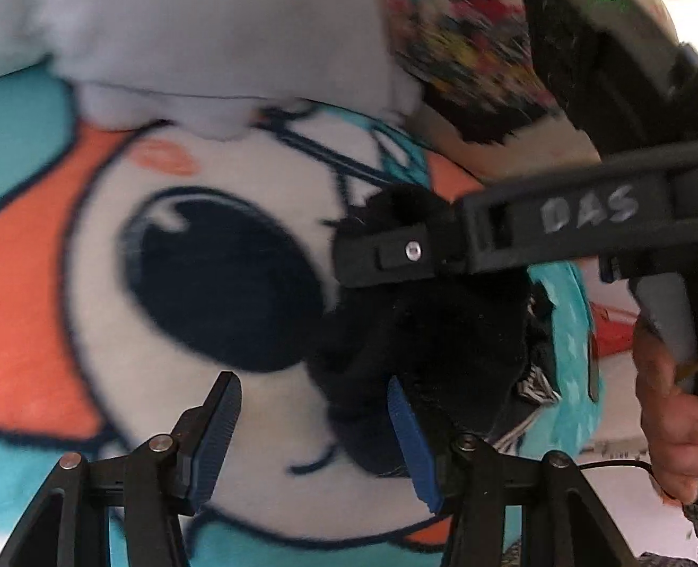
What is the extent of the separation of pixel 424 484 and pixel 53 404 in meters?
0.130

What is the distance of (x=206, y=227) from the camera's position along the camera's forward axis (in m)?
0.144

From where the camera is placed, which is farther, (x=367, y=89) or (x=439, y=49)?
(x=367, y=89)

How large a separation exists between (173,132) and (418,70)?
0.185 m

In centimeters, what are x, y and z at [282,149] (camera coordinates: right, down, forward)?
(-4.0, -8.4, 18.9)

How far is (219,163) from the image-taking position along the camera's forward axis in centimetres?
15.9

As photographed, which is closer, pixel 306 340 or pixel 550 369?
pixel 306 340

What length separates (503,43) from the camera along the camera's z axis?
0.152 meters

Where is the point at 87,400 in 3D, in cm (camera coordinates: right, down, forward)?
(-9.7, 4.4, 8.7)

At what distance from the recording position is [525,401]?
25.9cm

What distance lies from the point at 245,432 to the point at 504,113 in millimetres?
279

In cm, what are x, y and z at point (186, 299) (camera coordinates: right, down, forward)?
(-6.9, 0.7, 12.8)

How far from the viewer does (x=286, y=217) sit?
0.574 feet

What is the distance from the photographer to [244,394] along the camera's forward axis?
13.0 centimetres

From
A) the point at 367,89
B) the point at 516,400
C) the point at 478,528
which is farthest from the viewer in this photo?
the point at 516,400

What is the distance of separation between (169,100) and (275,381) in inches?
6.23

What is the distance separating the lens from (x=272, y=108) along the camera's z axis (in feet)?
0.637

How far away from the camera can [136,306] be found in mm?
112

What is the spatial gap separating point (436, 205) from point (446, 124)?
0.606 feet

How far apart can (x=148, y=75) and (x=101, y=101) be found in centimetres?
3.0

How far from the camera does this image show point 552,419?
33.3cm

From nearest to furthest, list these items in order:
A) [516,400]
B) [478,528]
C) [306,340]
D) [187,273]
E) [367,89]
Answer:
[478,528], [187,273], [306,340], [367,89], [516,400]

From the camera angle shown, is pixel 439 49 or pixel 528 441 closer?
pixel 439 49
